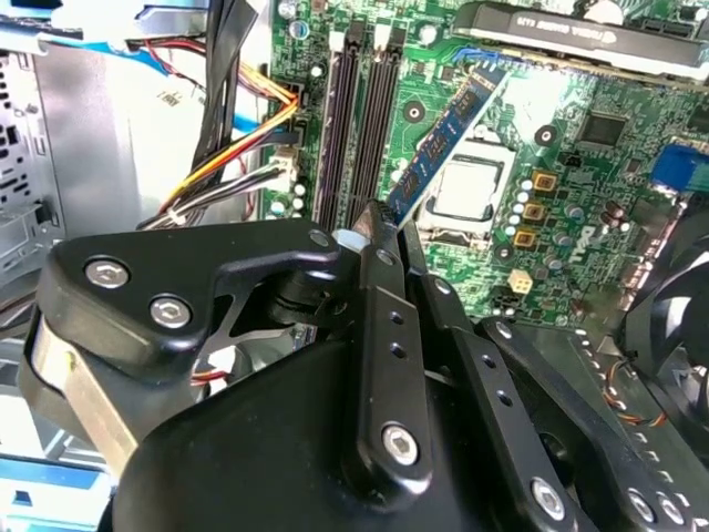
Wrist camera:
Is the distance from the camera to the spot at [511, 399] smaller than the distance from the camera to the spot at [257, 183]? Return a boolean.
True
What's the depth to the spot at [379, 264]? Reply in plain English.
The spot at [379, 264] is at a depth of 12.1 cm.
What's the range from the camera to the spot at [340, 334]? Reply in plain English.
The range from the camera to the spot at [340, 334] is 10.1 cm.
